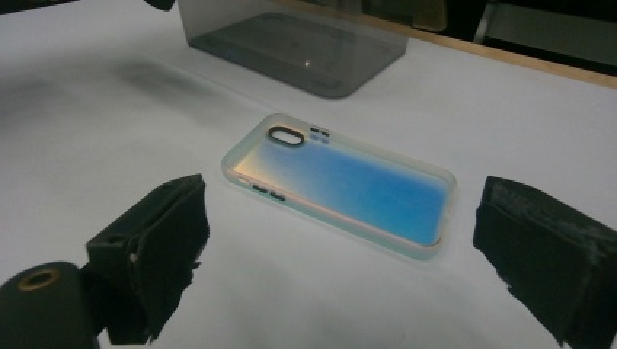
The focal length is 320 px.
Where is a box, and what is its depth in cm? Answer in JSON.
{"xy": [312, 44], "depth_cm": 26.8}
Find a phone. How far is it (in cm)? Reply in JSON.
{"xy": [367, 189], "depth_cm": 21.0}
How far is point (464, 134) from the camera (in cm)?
26.0
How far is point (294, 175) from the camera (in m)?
0.22
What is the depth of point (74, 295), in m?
0.05
